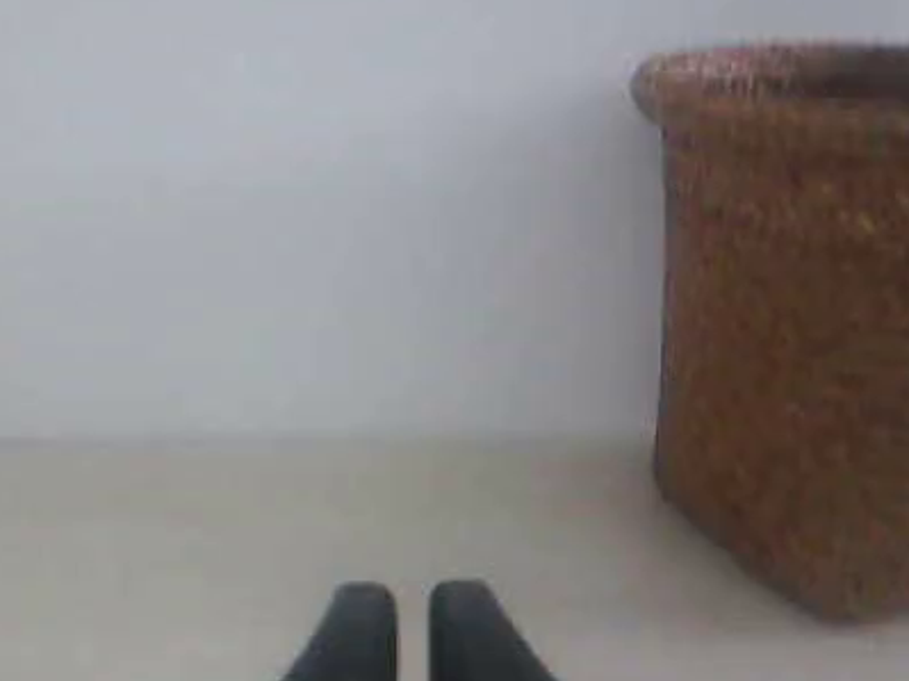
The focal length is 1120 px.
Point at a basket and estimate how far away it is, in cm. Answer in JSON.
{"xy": [905, 238], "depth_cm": 44.0}
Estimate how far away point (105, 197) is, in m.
0.631
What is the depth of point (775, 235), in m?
0.471
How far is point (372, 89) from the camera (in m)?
0.612
